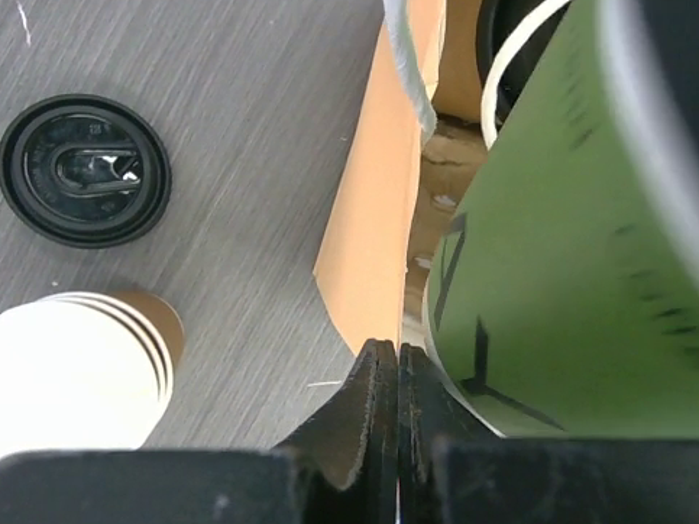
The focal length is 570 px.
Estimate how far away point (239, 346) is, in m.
0.389
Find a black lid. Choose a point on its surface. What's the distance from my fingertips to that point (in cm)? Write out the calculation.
Where the fingertips would meet: at (395, 352), depth ≈ 14.9 cm
Black lid: at (83, 164), depth ≈ 31.6 cm
Ahead = object depth − fingertip depth = 31.6 − 14.9 = 16.7 cm
Right of the fingertips ≈ -17.9 cm
Down from the fingertips ≈ -8.4 cm
Distance = √(ahead² + right² + down²) = √(16.7² + (-17.9)² + (-8.4)²) = 25.9 cm
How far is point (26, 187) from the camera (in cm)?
30.6
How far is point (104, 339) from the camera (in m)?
0.263
